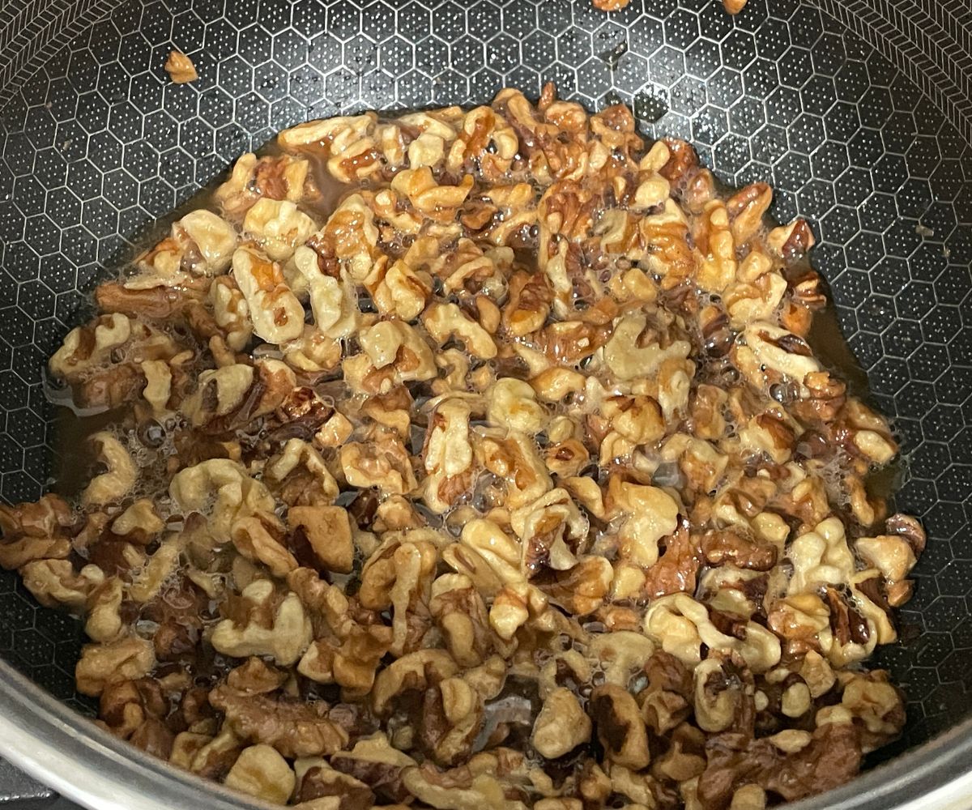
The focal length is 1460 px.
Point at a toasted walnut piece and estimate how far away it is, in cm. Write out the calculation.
Pixel: (779, 765)
Edge pixels: (700, 778), (859, 752)
Apparent size = sqrt((859 - 700)^2 + (778 - 752)^2) = 161 px
Actual size ≈ 2.8 cm
Depth = focal length * actual size / apparent size = 1460 * 2.8 / 161 = 25.4 cm
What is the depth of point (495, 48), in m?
0.34
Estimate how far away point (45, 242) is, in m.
0.30
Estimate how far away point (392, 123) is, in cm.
33.4
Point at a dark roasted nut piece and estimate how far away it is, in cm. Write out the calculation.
Pixel: (280, 722)
Edge pixels: (209, 701), (347, 741)
Apparent size = sqrt((347 - 209)^2 + (741 - 701)^2) = 144 px
Actual size ≈ 2.5 cm
Depth = focal length * actual size / apparent size = 1460 * 2.5 / 144 = 25.3 cm
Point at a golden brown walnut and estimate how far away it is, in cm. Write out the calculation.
Pixel: (112, 664)
Edge pixels: (74, 677), (151, 650)
Apparent size = sqrt((151 - 74)^2 + (677 - 650)^2) = 82 px
Actual size ≈ 1.5 cm
Depth = focal length * actual size / apparent size = 1460 * 1.5 / 82 = 26.7 cm
